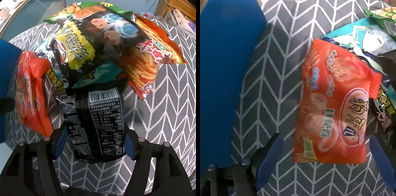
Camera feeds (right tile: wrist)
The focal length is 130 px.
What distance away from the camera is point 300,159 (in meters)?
0.16

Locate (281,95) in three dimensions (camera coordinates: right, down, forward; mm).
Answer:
(-21, -3, 168)

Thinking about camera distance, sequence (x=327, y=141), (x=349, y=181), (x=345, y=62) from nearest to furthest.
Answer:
(x=345, y=62), (x=327, y=141), (x=349, y=181)

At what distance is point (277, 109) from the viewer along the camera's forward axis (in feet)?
0.55

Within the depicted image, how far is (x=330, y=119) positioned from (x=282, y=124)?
6.3 cm

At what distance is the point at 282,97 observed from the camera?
0.17 metres

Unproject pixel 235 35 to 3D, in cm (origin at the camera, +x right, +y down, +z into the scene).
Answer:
(-6.4, -5.9, 11.1)

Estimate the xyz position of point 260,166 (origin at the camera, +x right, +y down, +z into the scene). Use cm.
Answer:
(-2.5, 4.1, 7.2)

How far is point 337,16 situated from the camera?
15.9cm

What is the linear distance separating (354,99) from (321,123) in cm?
4.4

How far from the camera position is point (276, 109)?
6.65 inches

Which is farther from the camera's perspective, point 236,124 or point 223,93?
point 236,124

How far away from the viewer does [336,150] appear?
0.15m

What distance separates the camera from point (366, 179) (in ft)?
0.54

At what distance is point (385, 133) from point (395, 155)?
0.11m

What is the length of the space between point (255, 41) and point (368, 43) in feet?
0.47

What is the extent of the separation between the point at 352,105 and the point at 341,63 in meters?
0.04

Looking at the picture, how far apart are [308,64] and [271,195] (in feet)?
0.68

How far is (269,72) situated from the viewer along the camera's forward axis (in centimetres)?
16.8

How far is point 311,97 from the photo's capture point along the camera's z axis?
13.9 cm

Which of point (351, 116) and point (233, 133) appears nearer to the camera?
point (351, 116)

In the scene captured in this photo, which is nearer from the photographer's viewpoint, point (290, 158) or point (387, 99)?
point (387, 99)

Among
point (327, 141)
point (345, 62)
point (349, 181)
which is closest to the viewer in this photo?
point (345, 62)
